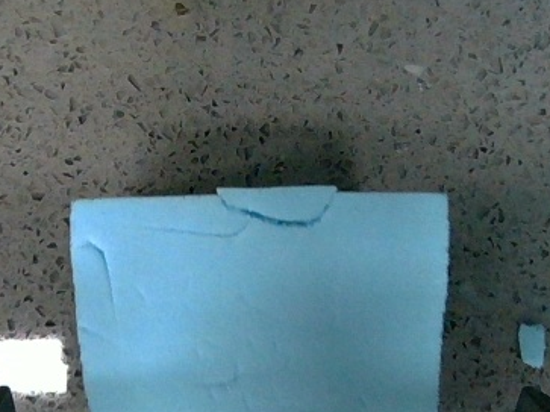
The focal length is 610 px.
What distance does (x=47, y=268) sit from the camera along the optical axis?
145 millimetres

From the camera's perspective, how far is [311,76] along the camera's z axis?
151mm

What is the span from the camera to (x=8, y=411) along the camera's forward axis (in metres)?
0.09

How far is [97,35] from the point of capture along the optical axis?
14.7 centimetres

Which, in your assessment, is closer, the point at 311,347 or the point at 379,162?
the point at 311,347

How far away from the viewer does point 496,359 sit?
156 millimetres

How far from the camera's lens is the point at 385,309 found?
0.10 metres

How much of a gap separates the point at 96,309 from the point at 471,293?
0.326ft

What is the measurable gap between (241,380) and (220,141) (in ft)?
0.23

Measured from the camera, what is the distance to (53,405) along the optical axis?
0.15 metres

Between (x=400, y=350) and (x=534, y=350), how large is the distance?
2.91 inches

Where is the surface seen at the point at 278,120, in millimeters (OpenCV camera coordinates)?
(0, -20, 150)

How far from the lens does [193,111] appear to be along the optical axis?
149mm

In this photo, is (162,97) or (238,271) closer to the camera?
(238,271)

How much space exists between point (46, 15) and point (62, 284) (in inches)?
2.58

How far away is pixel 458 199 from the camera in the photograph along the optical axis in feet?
0.51

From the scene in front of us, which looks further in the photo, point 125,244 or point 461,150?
point 461,150

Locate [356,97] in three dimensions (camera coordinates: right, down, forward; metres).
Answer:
(0.019, -0.026, 0.152)

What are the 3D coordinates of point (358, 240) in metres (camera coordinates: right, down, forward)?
(0.013, 0.005, 0.095)

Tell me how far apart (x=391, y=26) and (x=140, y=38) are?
0.198 ft

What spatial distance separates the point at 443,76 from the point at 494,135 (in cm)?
1.9
